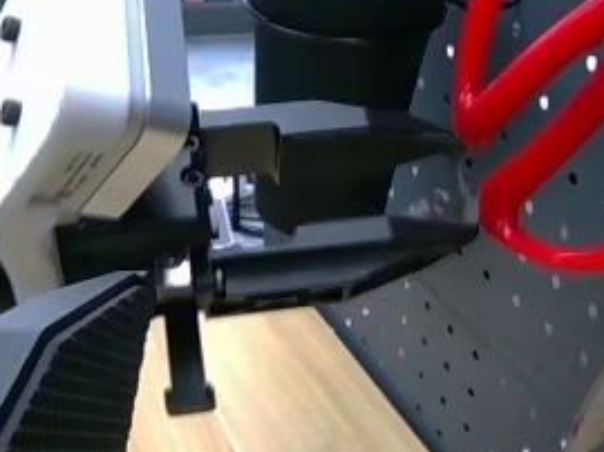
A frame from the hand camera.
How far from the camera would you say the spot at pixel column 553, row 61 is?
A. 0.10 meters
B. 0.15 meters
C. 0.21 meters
C. 0.21 meters
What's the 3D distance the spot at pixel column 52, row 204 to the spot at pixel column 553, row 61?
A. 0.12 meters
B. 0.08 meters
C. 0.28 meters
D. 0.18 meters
A. 0.12 meters
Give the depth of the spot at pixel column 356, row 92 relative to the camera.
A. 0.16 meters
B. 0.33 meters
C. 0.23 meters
B. 0.33 meters
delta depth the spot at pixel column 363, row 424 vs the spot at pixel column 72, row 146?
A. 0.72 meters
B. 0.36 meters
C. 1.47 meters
B. 0.36 meters
